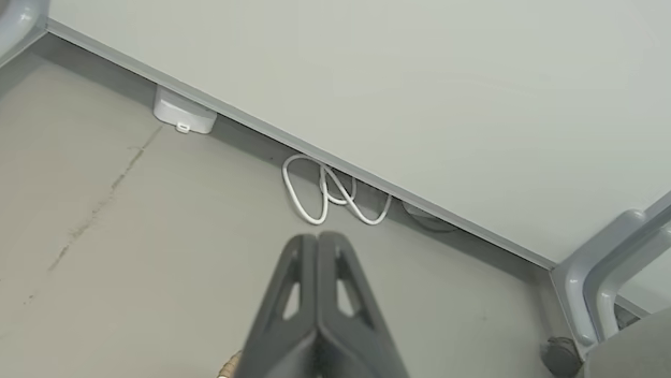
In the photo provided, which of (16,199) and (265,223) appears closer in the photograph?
(16,199)

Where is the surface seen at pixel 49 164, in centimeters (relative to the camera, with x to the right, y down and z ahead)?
(-35.7, -3.0, 65.4)

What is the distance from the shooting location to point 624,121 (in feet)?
2.469

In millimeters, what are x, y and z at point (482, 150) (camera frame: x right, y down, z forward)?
(225, -57, 801)

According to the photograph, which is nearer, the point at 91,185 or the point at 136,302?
the point at 136,302

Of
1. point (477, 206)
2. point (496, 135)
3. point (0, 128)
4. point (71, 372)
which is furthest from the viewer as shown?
point (477, 206)

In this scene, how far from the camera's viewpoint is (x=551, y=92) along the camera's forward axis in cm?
73.4

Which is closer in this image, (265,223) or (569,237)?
(265,223)

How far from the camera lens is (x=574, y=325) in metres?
0.857

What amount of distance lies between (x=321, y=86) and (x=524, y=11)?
28.4cm

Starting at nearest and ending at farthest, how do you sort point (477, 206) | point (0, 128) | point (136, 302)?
point (136, 302), point (0, 128), point (477, 206)

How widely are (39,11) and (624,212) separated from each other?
0.925 metres

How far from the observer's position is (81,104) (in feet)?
2.475

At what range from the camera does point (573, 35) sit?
683 mm

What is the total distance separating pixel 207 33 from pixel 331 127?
0.219m

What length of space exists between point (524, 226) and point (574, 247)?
0.353 ft

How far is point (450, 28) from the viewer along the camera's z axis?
691mm

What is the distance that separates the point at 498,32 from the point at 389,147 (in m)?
0.226

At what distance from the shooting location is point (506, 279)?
3.190 ft

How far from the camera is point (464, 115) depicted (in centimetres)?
76.9

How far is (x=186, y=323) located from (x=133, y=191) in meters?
0.202

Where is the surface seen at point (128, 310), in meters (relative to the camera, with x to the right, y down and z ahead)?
(-0.227, 0.135, 0.569)

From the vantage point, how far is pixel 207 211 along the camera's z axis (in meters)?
0.729
